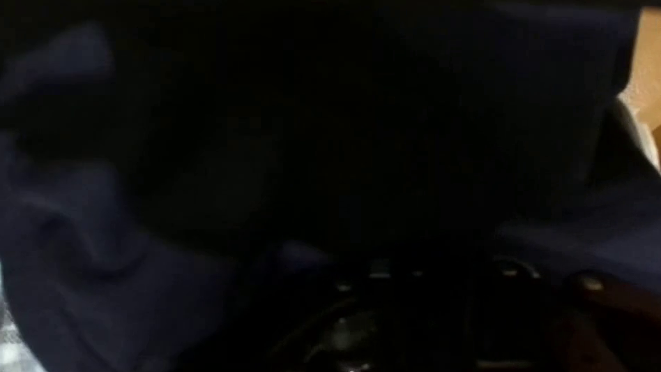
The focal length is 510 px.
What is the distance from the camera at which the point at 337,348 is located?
0.116 metres

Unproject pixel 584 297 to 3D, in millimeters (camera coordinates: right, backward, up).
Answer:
(58, -114, -25)

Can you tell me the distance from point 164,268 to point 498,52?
0.359 feet

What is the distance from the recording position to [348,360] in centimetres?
11.9

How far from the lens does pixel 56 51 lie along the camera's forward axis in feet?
0.460

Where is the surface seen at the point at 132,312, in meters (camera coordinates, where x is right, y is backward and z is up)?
(-0.049, -0.128, -0.032)

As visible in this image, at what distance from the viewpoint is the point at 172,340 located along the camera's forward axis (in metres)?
0.132

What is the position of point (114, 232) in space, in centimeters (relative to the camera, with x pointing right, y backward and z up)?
(-5.5, -13.0, -1.2)

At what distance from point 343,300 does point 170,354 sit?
0.169 feet

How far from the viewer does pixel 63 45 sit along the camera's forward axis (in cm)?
14.0

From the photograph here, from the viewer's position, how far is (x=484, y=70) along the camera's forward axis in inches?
5.82

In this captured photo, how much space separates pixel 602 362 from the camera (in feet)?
0.280

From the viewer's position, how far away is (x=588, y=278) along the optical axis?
0.120 meters

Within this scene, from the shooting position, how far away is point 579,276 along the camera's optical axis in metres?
0.121
